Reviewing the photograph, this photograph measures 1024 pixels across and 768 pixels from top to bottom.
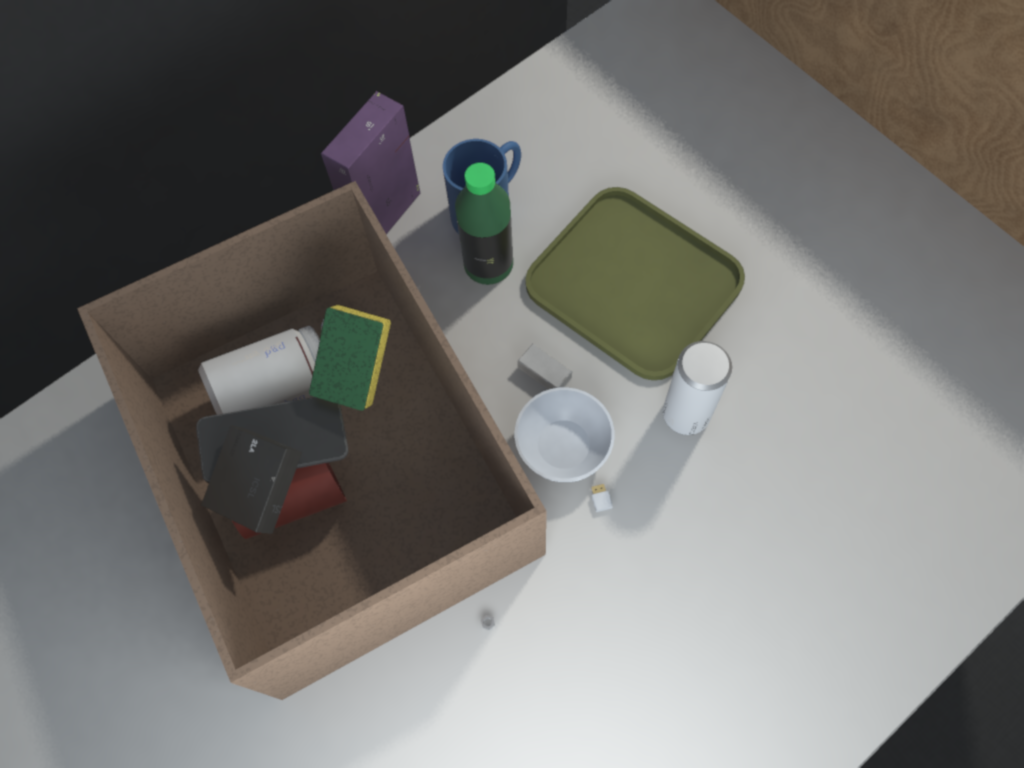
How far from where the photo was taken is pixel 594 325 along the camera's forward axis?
1.088 metres

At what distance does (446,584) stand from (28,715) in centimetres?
44.8

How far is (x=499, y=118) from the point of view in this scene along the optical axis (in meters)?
1.211

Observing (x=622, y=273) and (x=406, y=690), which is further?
(x=622, y=273)

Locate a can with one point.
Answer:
(696, 387)

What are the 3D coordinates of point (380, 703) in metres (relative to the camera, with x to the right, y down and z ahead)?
(-0.130, 0.316, 0.935)

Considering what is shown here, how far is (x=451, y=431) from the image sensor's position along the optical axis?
1042 millimetres

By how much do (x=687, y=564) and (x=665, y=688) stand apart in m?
0.126

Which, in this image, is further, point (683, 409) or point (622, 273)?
point (622, 273)

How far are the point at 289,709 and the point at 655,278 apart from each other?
616 millimetres

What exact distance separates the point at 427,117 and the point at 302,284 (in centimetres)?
61.9

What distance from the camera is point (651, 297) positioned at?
1.100 meters

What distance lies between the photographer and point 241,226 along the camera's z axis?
1.463 metres

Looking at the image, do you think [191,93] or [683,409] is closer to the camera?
[683,409]

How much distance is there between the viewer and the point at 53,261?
1.255 metres

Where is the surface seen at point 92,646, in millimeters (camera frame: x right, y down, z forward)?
(-427, 267, 964)

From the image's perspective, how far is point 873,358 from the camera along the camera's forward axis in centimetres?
106.5

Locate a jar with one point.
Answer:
(262,372)

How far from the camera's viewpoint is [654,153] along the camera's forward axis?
118.3 centimetres
